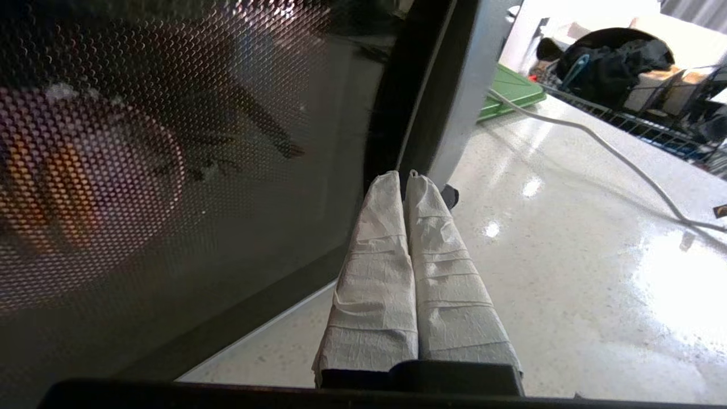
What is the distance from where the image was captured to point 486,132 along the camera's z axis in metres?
0.568

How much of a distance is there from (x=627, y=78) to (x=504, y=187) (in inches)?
34.78

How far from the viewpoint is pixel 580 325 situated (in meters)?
0.335

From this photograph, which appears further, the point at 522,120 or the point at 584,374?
the point at 522,120

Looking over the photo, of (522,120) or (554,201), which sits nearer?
(554,201)

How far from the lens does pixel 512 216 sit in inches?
17.06

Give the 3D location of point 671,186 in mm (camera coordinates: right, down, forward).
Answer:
(476, -31, 562)

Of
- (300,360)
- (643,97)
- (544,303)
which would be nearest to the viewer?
(300,360)

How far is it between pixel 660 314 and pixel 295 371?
36.5 centimetres

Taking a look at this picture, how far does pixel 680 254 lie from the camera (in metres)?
0.443

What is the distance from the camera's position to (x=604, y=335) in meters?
0.332

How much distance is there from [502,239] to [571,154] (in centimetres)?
26.9

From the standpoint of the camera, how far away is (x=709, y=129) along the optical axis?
941 millimetres

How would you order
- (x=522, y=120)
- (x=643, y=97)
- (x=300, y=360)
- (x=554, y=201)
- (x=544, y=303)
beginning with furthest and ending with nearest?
(x=643, y=97)
(x=522, y=120)
(x=554, y=201)
(x=544, y=303)
(x=300, y=360)

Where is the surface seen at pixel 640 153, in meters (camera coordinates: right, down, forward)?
(0.481, -0.092, 0.632)

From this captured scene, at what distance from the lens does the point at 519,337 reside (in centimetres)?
31.2

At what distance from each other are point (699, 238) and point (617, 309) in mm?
232

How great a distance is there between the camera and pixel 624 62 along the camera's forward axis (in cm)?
105.7

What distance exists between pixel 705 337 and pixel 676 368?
6.8 cm

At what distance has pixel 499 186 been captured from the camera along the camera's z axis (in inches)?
18.61

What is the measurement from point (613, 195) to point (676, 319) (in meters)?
0.197

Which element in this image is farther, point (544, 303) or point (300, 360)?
point (544, 303)

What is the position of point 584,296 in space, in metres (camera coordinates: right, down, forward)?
(0.219, 0.090, 0.362)
